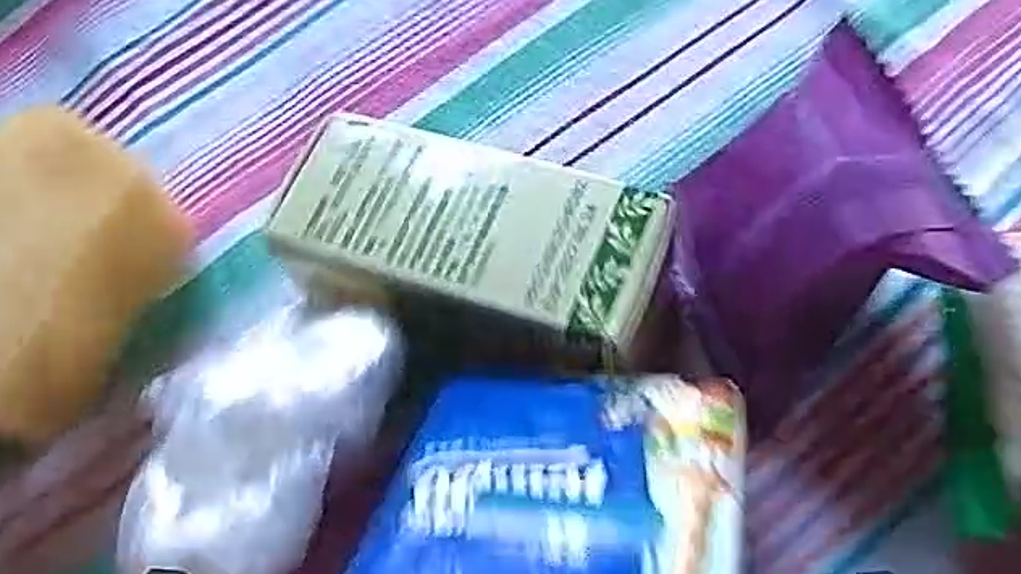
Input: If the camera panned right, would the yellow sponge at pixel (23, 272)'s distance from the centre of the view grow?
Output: yes
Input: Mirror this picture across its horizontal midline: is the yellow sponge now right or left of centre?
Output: left
